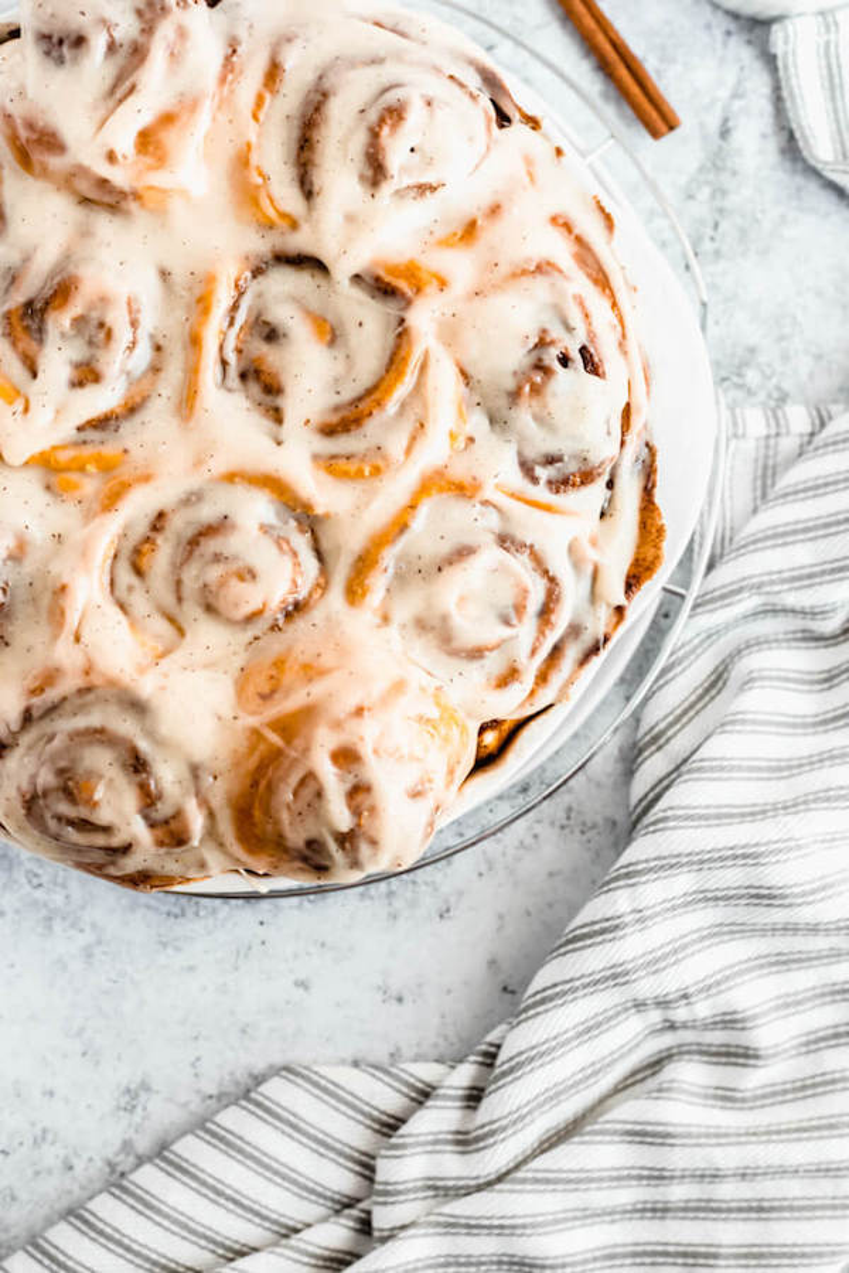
> Test: the pumpkin cinnamon roll at (374,129) width greater than 200 millimetres? Answer yes or no.
no
